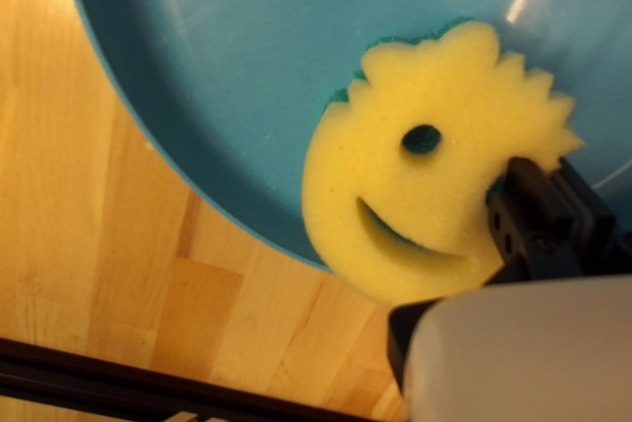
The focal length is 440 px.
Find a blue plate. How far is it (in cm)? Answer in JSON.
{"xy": [230, 52], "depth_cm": 16.4}
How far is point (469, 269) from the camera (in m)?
0.166
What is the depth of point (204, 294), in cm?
23.0
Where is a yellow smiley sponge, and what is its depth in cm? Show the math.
Pixel: (444, 110)
Endpoints: (349, 282), (501, 54)
Apparent size = sqrt((501 - 349)**2 + (282 - 54)**2) = 274 px
Real size ~ 9.7 cm
Depth = focal length * real size / apparent size = 440 * 9.7 / 274 = 15.6 cm
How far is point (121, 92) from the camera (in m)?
0.148
